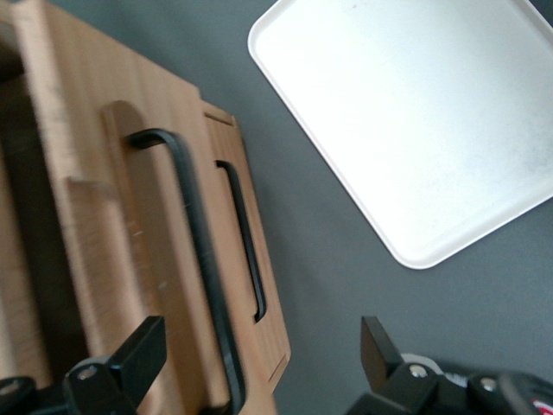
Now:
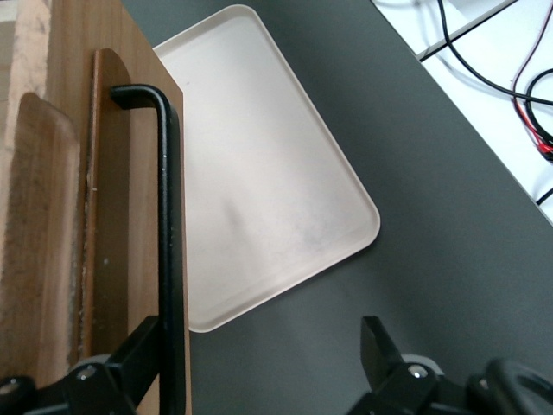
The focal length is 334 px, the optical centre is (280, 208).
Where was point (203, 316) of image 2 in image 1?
[420, 252]
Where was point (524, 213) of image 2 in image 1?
out of view
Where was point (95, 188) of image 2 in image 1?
moved
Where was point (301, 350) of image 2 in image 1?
[533, 275]
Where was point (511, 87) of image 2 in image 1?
out of view
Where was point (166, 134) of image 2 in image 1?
moved
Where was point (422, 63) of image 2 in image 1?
out of view
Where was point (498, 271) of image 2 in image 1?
out of view
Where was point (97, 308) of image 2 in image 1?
moved
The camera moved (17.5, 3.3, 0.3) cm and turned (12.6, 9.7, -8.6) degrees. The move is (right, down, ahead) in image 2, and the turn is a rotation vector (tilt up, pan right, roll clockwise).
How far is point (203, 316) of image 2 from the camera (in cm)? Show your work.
Match in image 1: (420, 252)
Lens distortion: small
Corrected for the turn = (420, 252) rotated by (-12.6, -9.7, 8.6) degrees = (350, 342)
Parallax in x = 350 − 203 = 147 px
Pixels from centre = 350 − 280 = 70 px
Depth = (focal length × move right − pixels from centre × move ahead) ÷ parallax = (334 × 17.5 − 70 × 0.3) ÷ 147 = (5845 − 21) ÷ 147 = 5824 ÷ 147 = 39.6 cm
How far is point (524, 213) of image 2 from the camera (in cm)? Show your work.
Match in image 1: out of view, so can't triangulate
Depth by eye ≈ 37.3 cm
